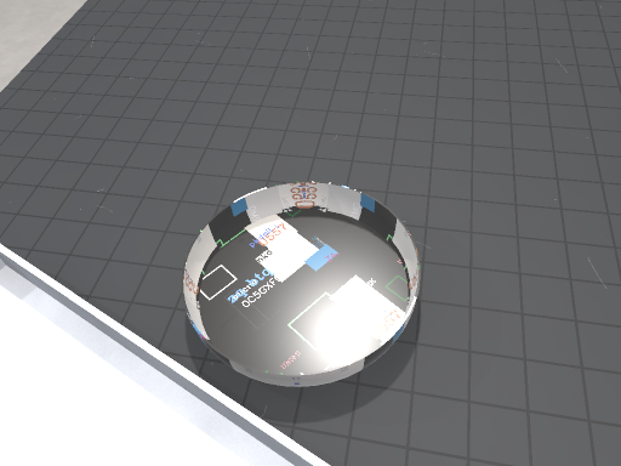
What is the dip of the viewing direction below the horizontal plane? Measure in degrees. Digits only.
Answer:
50
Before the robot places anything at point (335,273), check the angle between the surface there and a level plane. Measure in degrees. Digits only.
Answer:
0
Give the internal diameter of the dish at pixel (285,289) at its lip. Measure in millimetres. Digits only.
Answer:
117
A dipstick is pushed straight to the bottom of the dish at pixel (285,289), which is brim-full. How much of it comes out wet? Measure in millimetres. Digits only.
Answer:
19
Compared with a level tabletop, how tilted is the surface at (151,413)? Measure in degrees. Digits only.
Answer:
0
